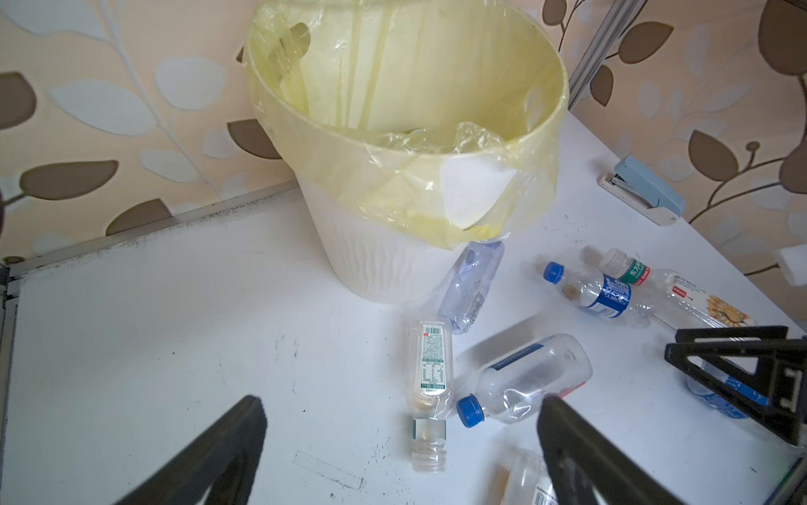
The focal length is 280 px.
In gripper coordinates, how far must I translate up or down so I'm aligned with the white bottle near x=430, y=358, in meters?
Down by 0.178 m
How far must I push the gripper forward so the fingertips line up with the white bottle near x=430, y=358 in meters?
0.191 m
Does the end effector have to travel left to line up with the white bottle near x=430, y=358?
No
